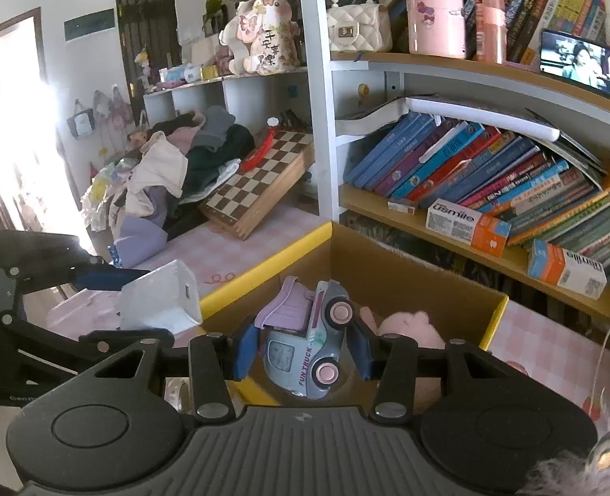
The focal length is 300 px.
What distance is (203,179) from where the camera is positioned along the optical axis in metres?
0.651

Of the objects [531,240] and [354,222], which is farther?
[354,222]

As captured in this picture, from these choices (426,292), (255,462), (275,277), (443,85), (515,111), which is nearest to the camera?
(255,462)

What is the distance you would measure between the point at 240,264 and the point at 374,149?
0.340m

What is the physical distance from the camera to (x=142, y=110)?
1.953 m

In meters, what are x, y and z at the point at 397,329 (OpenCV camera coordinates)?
(0.086, 0.075, 0.262)

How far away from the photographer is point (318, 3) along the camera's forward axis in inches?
15.01

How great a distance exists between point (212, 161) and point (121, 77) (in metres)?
2.164

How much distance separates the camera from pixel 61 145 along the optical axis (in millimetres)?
1761

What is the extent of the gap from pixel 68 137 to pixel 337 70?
7.933ft

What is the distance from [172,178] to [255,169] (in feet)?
0.598

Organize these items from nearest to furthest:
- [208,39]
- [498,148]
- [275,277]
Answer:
[275,277] → [498,148] → [208,39]

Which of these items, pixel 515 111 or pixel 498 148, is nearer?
pixel 498 148

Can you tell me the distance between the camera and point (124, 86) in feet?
6.350

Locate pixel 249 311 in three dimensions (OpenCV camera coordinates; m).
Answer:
(-0.062, 0.070, 0.330)

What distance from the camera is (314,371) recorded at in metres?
0.120

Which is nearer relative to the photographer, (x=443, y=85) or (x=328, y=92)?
(x=328, y=92)

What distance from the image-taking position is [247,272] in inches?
12.21

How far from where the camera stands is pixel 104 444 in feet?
0.121

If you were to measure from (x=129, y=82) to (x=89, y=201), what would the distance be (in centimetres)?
164.2

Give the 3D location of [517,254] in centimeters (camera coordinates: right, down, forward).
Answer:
(35.4, 1.1, 41.2)

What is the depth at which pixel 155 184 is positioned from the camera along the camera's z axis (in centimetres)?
55.7

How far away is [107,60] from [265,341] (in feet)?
9.110
